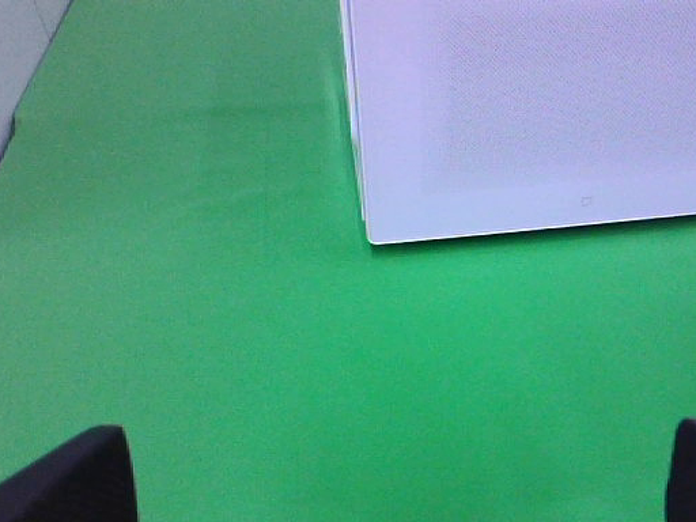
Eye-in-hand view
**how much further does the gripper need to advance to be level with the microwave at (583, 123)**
Approx. 0.40 metres.

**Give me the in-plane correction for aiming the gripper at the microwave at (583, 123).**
The move is 0.14 metres to the right and 0.02 metres up.

